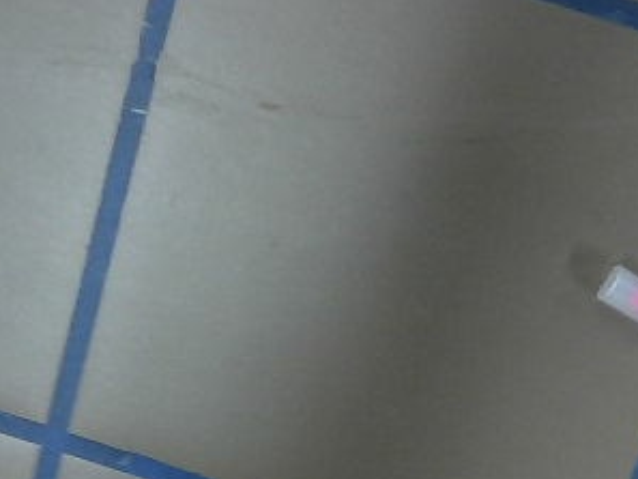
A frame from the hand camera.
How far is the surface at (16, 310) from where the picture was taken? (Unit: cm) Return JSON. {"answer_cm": 42.1}
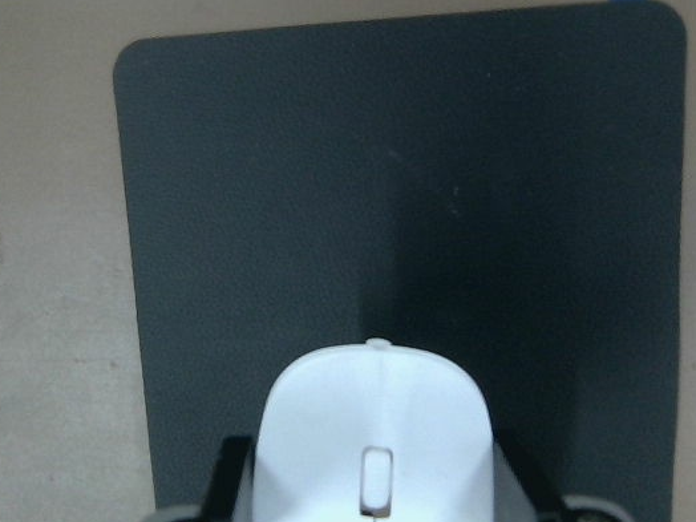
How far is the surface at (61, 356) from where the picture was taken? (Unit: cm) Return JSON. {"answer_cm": 20.3}
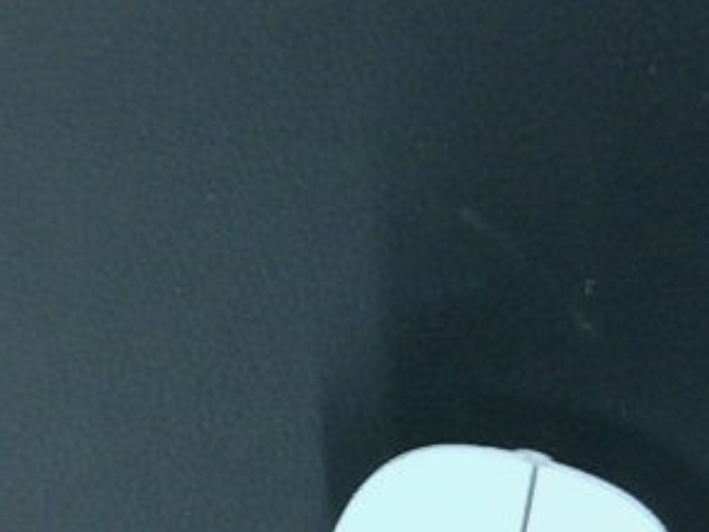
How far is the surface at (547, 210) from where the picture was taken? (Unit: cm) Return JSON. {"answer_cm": 17.7}
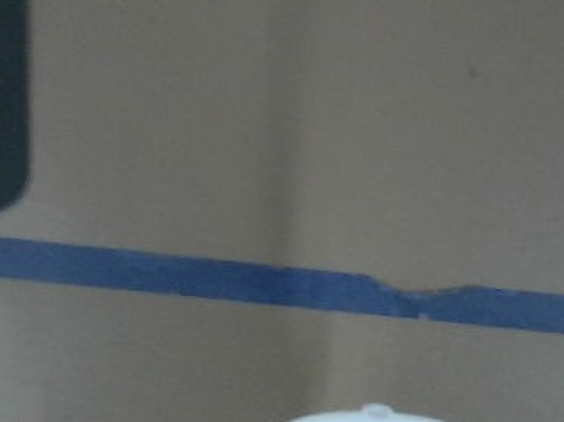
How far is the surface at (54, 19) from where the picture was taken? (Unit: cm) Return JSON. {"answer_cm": 18.6}
